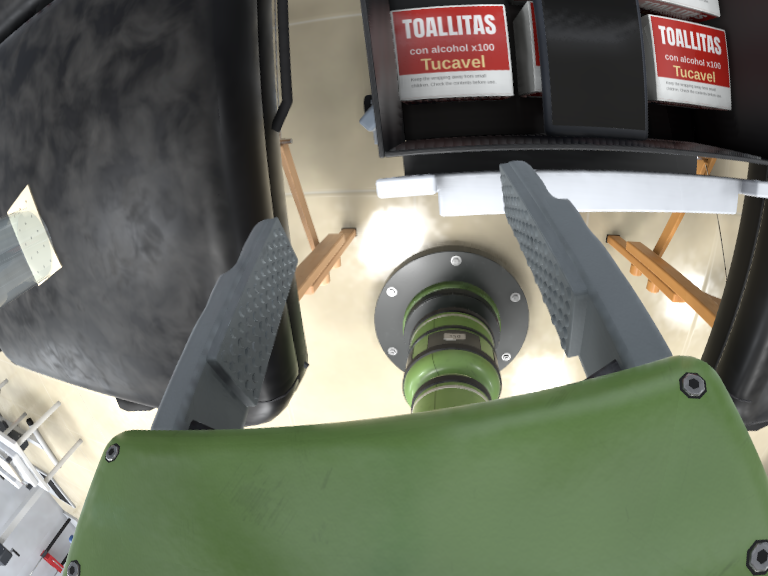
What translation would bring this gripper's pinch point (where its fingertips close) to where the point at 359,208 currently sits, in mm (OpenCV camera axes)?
(-65, -172, 818)

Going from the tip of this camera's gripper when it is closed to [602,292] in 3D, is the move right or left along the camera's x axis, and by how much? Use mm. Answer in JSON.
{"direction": "right", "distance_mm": 41}

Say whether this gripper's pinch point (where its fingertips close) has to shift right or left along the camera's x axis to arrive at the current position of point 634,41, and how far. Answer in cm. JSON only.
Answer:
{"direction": "right", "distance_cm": 14.9}

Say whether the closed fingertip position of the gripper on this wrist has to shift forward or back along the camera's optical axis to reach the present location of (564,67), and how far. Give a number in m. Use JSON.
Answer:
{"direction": "forward", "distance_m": 0.039}

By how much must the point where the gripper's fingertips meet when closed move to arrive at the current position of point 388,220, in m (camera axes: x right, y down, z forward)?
(0.009, -0.141, 0.821)

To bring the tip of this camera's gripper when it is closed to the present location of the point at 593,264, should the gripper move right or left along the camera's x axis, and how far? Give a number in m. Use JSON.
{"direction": "right", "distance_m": 0.043}

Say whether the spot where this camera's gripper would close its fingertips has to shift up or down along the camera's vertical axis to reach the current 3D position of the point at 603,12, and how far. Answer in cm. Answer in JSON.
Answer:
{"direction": "up", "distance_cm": 13.4}

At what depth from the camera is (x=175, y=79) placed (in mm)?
265

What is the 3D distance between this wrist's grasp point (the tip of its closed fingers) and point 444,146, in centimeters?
5.9

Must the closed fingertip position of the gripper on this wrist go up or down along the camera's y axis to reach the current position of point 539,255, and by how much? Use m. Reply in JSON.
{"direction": "down", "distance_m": 0.021}

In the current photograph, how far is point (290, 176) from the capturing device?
0.65 meters

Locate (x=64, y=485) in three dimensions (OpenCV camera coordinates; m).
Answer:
(-3.041, 1.880, 2.417)

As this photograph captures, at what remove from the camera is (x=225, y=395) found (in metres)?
0.09

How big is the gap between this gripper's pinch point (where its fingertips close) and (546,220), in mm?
64

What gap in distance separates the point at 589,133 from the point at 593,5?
0.270 feet

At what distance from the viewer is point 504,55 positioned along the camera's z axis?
0.19m

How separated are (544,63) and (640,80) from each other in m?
0.06

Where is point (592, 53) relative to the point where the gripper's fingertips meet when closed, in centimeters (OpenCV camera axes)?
(12.0, -10.9, 3.1)

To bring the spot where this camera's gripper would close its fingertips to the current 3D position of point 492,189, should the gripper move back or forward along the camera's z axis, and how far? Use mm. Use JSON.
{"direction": "forward", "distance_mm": 52}
